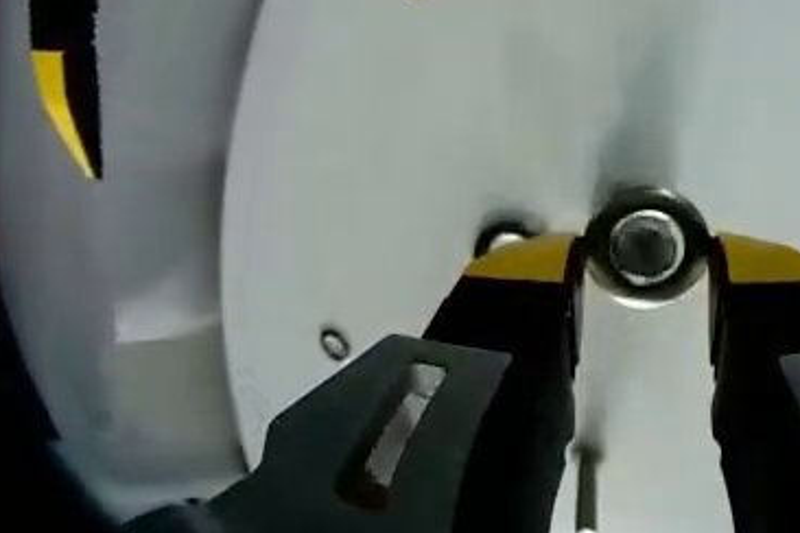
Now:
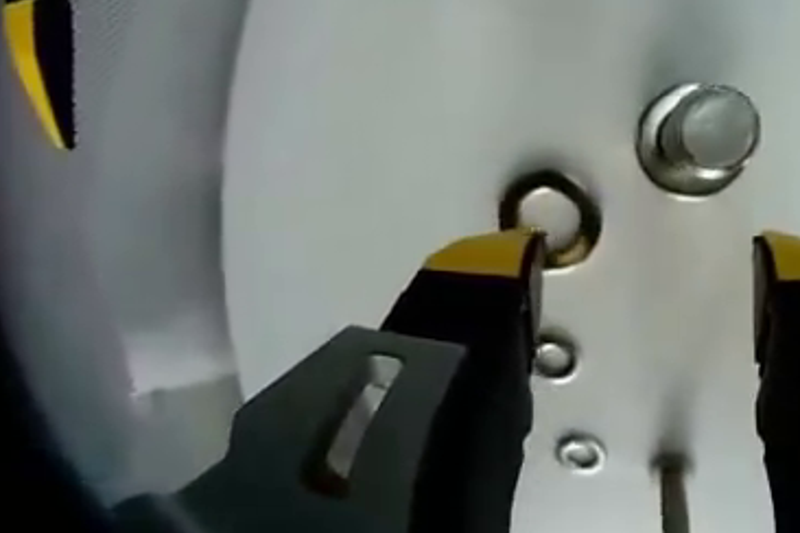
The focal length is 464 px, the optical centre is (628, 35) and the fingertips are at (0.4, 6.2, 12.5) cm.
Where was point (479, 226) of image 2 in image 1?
[455, 257]
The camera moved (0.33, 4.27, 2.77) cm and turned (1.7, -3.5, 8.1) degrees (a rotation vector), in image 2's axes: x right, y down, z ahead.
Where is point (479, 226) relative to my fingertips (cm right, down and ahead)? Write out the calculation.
Same point in image 1: (455, 257)
Lens distortion: too large to triangulate
Estimated depth ≈ 14.8 cm
Right of the camera ≈ -5.2 cm
Down from the camera ≈ 6.7 cm
From the fingertips = (right, down, depth) - fingertips = (-5.2, 6.7, 14.8) - (0.4, 6.2, 12.5) = (-5.6, 0.5, 2.3) cm
If I closed now, would that point be between the fingertips? no
